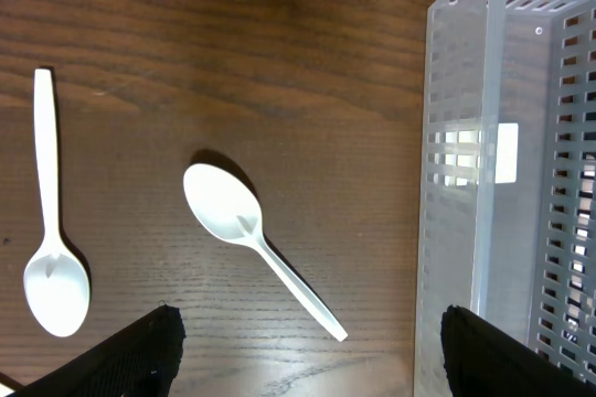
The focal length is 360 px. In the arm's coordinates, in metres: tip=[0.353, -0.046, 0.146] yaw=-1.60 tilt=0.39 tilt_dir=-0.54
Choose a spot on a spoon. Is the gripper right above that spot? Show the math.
Spoon: at (223, 203)
Spot straight below the gripper: (261, 222)
Gap right in the picture: about -0.025 m
Gap up in the picture: about 0.013 m
Picture right, in the arm's axes = (cos(yaw), sin(yaw)) = (cos(-1.60), sin(-1.60)) = (-0.029, -1.000)
Picture up, in the arm's axes = (-sin(yaw), cos(yaw)) = (1.000, -0.029)
Move = gap right * picture right + gap up * picture up = -0.025 * (-0.029, -1.000) + 0.013 * (1.000, -0.029) = (0.014, 0.025) m
Target = tip + move = (0.353, -0.046) + (0.014, 0.025) = (0.367, -0.021) m
Length of the move = sqrt(0.014^2 + 0.025^2) = 0.029 m
Lined up (within 0.02 m)? 0.029 >= 0.02, so no
